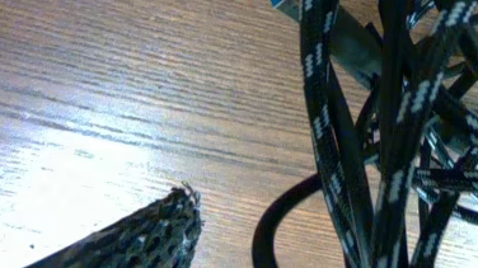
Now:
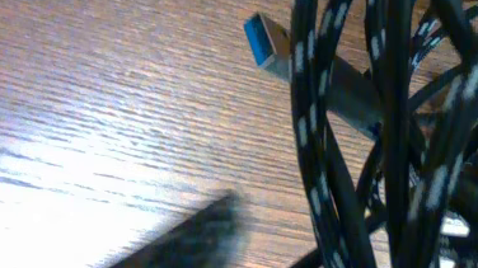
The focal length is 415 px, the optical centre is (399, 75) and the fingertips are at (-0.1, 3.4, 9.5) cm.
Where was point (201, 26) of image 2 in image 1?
out of view
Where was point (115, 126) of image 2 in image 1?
[141, 70]
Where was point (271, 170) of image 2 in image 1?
[288, 112]
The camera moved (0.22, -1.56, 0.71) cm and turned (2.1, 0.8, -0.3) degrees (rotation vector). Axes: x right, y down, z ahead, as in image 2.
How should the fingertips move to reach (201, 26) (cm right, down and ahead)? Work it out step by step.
Match in image 1: out of view, so can't triangulate
Depth by eye ~ 14.2 cm
Right of the camera = (x - centre x) * depth / focal length = (201 - 399) * 14.2 / 415 = -6.8 cm
Down from the camera = (y - centre y) * depth / focal length = (26 - 75) * 14.2 / 415 = -1.7 cm
From the fingertips = (right, down, depth) - fingertips = (-6.8, -1.7, 14.2) - (-0.1, 3.4, 9.5) = (-6.7, -5.1, 4.7) cm
Between the fingers? no
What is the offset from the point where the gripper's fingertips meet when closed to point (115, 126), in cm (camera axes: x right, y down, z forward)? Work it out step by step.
Match in image 1: (141, 70)
Lens distortion: small
Without the rotation = (141, 70) rotated by (-2.1, -0.8, 0.3) degrees = (133, 84)
Disparity in y = 84 - 126 = -42 px
Pixels from centre = 84 - 75 = 9 px
Depth = (focal length * move down - pixels from centre * move ahead) / disparity = (415 * (-1.56) - 9 * 0.71) / (-42) = (-647.4 - 6.39) / (-42) = -653.79 / (-42) = 15.6 cm
Right of the camera ~ -10.9 cm
Down from the camera ~ 1.9 cm
From the fingertips = (right, down, depth) - fingertips = (-10.9, 1.9, 15.6) - (-0.1, 3.4, 9.5) = (-10.8, -1.5, 6.1) cm
Between the fingers? no
